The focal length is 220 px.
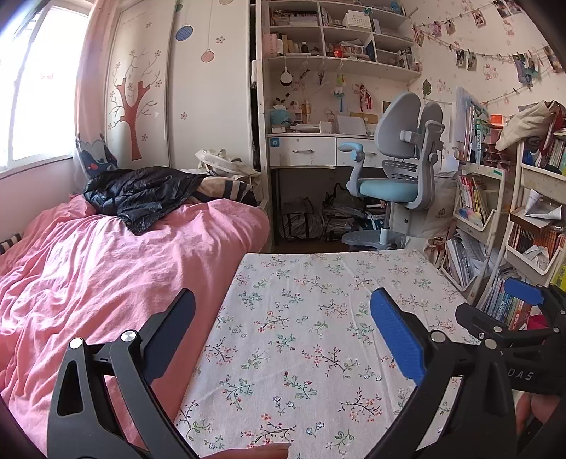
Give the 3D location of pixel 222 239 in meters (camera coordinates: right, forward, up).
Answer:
(-0.163, 0.584, -0.026)

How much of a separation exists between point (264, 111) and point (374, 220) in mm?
1121

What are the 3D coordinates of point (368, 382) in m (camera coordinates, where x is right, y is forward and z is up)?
(0.116, 0.220, -0.204)

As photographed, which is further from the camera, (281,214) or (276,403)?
(281,214)

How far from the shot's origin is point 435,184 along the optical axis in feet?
2.958

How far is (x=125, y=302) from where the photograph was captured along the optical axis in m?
0.279

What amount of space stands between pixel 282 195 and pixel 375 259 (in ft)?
4.692

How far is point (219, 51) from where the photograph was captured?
3.291 ft

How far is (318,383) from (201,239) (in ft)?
1.505

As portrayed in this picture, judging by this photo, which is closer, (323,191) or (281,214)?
(281,214)

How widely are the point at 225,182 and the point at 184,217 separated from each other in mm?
274

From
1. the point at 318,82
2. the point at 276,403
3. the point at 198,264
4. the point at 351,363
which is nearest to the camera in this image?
the point at 276,403

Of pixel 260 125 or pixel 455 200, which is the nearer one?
pixel 455 200

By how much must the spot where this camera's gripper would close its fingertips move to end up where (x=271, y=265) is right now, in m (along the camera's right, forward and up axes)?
(-0.025, 0.393, -0.052)

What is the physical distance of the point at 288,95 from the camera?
1.568 m

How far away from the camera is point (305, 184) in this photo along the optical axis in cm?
183.6

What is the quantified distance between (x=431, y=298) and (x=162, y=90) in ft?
5.588

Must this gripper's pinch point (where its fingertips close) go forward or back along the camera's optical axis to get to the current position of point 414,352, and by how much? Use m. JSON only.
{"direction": "back", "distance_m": 0.065}

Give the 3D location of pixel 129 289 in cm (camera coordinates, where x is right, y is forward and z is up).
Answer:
(-26.7, 30.4, -10.5)

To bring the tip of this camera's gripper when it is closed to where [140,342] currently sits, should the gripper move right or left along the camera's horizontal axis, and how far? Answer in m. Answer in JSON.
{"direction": "left", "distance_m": 0.057}

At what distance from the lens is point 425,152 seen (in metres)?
0.700

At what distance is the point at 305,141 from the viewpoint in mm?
1243

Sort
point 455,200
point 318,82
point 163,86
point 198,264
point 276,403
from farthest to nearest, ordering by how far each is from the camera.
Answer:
point 318,82, point 163,86, point 455,200, point 198,264, point 276,403

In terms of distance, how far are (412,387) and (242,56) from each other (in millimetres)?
1585

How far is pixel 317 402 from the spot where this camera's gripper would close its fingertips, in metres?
0.196

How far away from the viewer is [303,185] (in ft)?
6.046

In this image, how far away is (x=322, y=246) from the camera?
1598 mm
